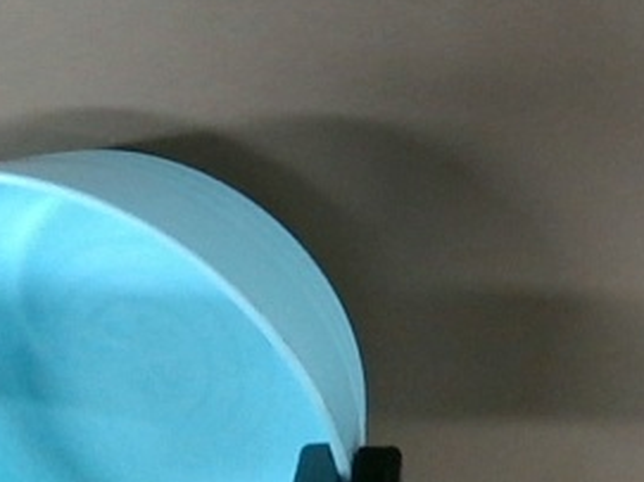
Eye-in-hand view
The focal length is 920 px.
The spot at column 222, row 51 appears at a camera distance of 0.182 m.
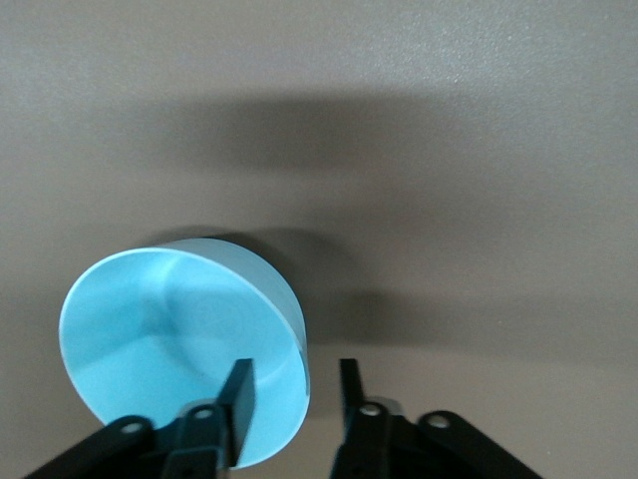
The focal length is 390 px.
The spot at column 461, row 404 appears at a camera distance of 0.213 m.
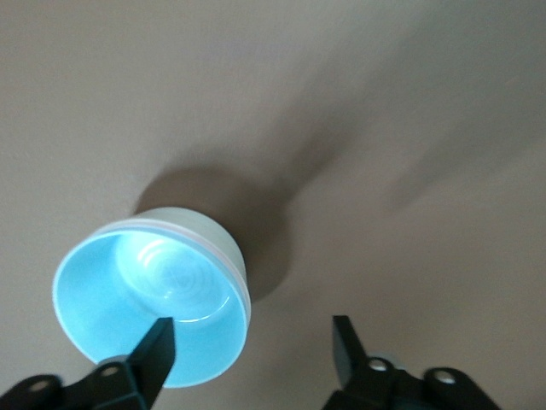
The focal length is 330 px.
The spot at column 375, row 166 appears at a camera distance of 0.206 m.
